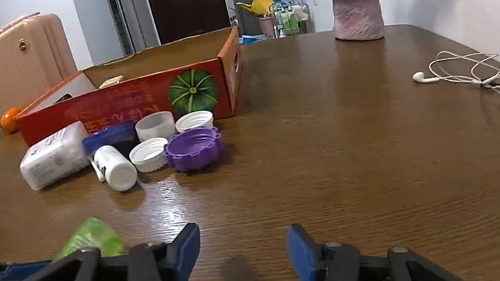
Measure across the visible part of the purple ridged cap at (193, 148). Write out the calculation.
True span ≈ 5.1 cm
Endpoints: (165, 156), (222, 142)
Span in pixels = √((222 - 165)² + (156 - 142)²) = 59 px
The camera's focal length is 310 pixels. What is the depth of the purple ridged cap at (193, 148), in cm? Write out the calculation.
Depth = focal length × true span / span in pixels = 310 × 5.1 / 59 = 26.8 cm
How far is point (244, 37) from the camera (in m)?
2.96
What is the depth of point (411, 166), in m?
0.21
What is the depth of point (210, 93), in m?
0.33
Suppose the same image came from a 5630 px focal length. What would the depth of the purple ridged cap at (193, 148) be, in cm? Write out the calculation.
Depth = focal length × true span / span in pixels = 5630 × 5.1 / 59 = 486.7 cm
